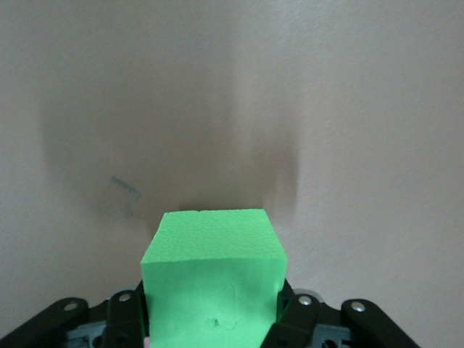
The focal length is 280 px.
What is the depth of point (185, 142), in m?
0.163
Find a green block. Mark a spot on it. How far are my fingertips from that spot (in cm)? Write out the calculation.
Where the fingertips would meet: at (216, 283), depth ~ 16.4 cm
Green block: at (214, 264), depth ~ 11.0 cm
Ahead = object depth - fingertip depth = 11.0 - 16.4 = -5.4 cm
Right of the fingertips ~ 0.3 cm
Down from the fingertips ~ -2.8 cm
Straight-line distance = sqrt(ahead**2 + right**2 + down**2) = sqrt((-5.4)**2 + 0.3**2 + (-2.8)**2) = 6.1 cm
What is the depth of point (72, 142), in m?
0.162
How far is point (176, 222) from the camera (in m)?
0.146
